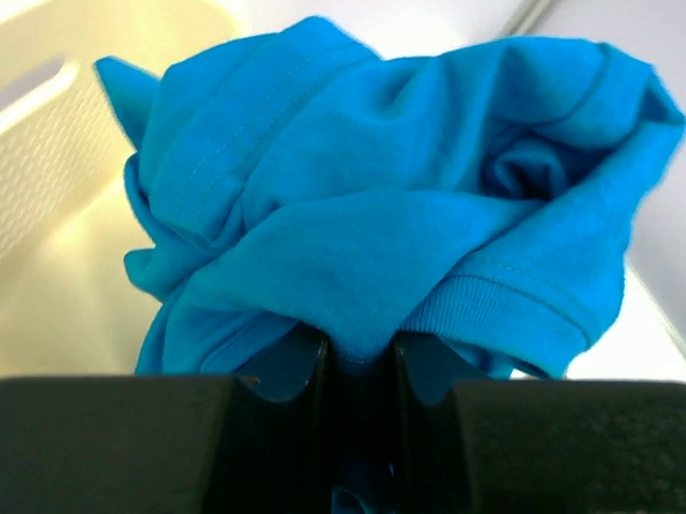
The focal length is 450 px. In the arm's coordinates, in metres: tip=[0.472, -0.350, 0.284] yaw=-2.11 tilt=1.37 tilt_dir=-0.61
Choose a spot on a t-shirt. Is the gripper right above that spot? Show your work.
T-shirt: at (381, 209)
Where the gripper would land: (364, 299)
Error right in the image ~ -0.015 m, after correcting for the viewing angle (in raw pixels, the point is right of the landing spot)
Error up in the image ~ 0.002 m
Image right, in the arm's axes = (cos(yaw), sin(yaw)) = (cos(-2.11), sin(-2.11)) = (-0.513, -0.858)
Image up, in the arm's axes = (-sin(yaw), cos(yaw)) = (0.858, -0.513)
Move = error right * image right + error up * image up = -0.015 * (-0.513, -0.858) + 0.002 * (0.858, -0.513) = (0.009, 0.012) m
New position = tip + move = (0.472, -0.350) + (0.009, 0.012) = (0.481, -0.338) m
Distance to move = sqrt(0.009**2 + 0.012**2) = 0.015 m
Lined up (within 0.02 m)? 0.015 < 0.02, so yes
